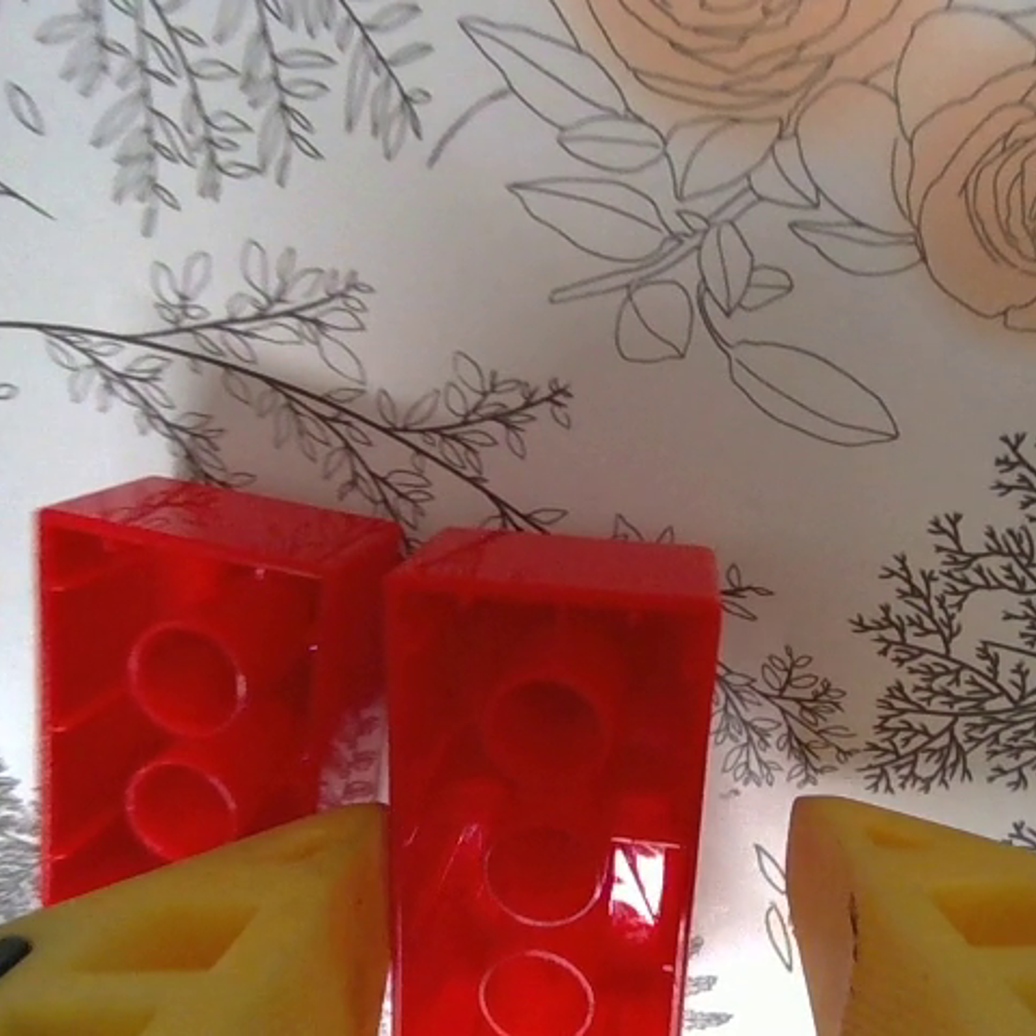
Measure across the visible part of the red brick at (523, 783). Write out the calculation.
True size ≈ 3.2 cm
Opposite edges: (391, 783), (704, 783)
Apparent size = 704 - 391 = 313 px
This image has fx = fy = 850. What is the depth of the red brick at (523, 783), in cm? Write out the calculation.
Depth = focal length * true size / apparent size = 850 * 3.2 / 313 = 8.7 cm
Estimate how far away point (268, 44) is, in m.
0.092
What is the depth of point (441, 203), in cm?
9.4
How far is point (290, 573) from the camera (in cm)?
8.3
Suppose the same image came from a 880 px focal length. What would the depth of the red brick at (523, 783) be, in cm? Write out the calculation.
Depth = focal length * true size / apparent size = 880 * 3.2 / 313 = 9.0 cm
